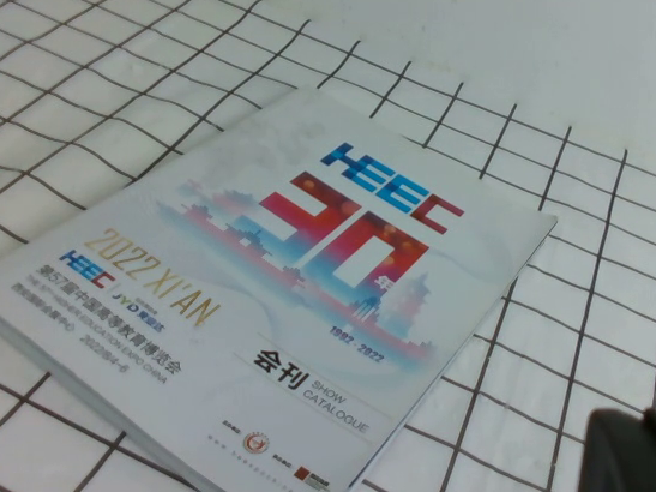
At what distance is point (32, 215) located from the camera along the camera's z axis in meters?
0.42

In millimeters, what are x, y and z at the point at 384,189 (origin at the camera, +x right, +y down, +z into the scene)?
(37, -38, 481)

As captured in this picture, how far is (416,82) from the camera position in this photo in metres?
0.59

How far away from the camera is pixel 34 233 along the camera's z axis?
0.41 m

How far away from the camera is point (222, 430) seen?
13.18 inches

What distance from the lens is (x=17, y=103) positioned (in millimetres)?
485

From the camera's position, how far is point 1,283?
36.9 centimetres

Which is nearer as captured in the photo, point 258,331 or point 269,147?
point 258,331

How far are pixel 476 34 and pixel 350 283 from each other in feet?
0.89

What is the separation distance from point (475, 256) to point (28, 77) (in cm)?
32.3

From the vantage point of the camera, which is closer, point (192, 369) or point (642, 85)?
point (192, 369)

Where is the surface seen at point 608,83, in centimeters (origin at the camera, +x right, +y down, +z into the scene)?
(21.5, -12.4, 55.9)

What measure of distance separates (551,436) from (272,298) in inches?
6.50

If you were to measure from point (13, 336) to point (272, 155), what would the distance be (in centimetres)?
19.9

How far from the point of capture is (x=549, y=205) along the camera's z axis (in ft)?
1.69

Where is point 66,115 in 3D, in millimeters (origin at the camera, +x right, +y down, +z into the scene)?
(-170, -85, 486)

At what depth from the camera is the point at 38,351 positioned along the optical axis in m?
0.35

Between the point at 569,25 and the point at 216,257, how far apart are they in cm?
32.5

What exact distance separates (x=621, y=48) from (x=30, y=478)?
0.48 m

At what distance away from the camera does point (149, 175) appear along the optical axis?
0.44m
